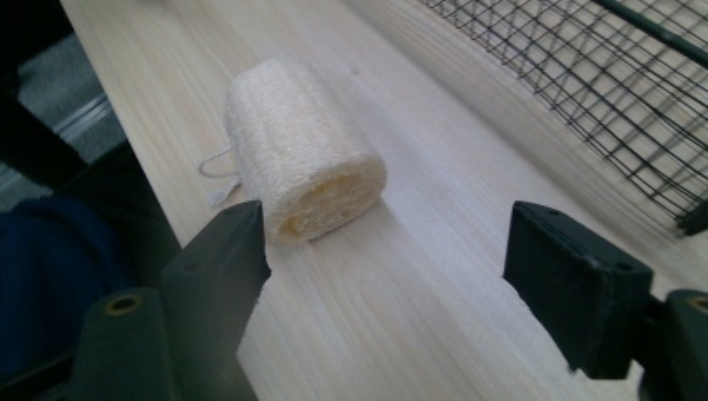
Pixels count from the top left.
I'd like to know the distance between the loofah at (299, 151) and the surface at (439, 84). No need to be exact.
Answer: 12 centimetres
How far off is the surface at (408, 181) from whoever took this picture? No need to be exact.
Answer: 20 centimetres
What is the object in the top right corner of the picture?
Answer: It is a dark wire mesh basket or rack.
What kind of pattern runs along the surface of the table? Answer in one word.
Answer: Woodgrain
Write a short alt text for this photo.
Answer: Loofah on a pale wooden table
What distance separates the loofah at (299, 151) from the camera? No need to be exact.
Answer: 15 centimetres
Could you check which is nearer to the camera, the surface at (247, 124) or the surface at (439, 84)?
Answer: the surface at (247, 124)
